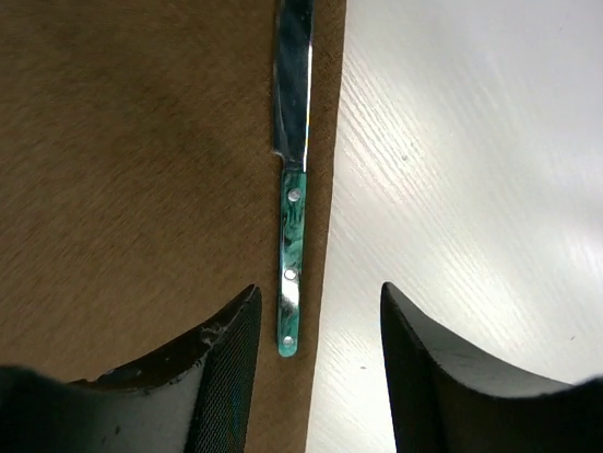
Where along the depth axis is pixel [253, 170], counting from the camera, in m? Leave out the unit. 0.22
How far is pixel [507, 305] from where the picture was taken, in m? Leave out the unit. 0.30
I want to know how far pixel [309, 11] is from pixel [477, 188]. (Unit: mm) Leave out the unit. 141
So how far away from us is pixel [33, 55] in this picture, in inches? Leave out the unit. 7
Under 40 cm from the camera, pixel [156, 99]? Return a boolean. True
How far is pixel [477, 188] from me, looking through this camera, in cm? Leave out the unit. 25
